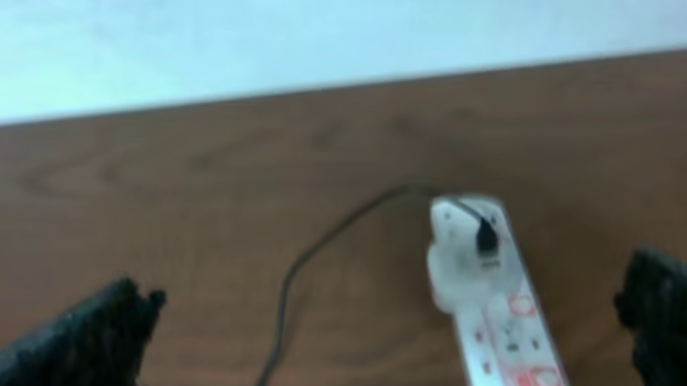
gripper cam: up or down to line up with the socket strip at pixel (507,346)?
Down.
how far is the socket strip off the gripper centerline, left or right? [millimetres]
105 millimeters right.
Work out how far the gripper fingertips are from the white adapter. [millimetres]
Around 285 millimeters.
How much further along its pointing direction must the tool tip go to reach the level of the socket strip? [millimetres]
Around 182 millimeters.
